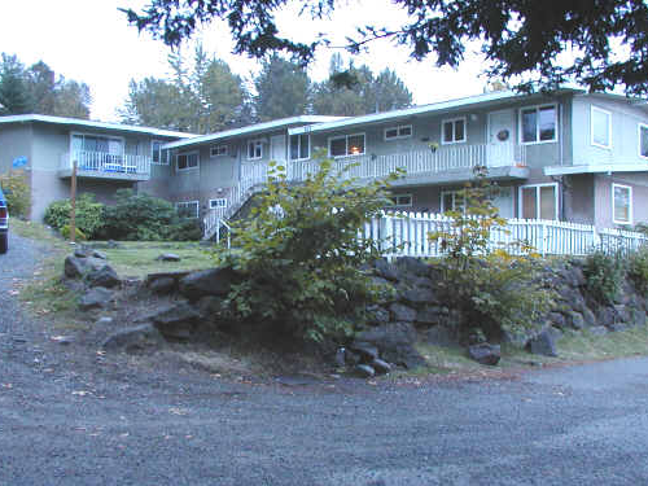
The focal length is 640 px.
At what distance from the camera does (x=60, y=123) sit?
93.0 feet

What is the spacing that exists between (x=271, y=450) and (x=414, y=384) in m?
3.54

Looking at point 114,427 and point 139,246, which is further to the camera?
point 139,246

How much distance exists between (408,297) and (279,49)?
5.00m

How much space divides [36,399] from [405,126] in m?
20.5

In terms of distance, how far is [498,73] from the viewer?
664 cm

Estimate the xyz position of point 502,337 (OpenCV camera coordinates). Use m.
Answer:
(3.01, 1.60, 10.66)

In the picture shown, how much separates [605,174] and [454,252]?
39.3 feet

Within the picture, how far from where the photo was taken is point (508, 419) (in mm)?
6234

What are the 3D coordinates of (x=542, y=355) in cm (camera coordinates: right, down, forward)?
(372, 192, 1074)

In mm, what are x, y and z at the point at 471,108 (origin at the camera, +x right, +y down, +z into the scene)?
(5082, -4655, 21835)

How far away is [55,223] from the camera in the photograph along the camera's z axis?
26.3 meters

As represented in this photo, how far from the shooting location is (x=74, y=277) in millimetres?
9342

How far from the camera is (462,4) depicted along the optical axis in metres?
6.17

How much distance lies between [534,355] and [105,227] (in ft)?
64.5

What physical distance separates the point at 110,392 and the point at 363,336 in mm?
3619

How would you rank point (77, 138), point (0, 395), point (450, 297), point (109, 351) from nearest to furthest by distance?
point (0, 395) → point (109, 351) → point (450, 297) → point (77, 138)

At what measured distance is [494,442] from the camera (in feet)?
17.4

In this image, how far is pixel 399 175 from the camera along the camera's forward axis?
851 cm

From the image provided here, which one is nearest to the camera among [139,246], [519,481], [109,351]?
[519,481]

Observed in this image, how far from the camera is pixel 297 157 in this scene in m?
27.3

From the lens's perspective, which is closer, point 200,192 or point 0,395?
point 0,395
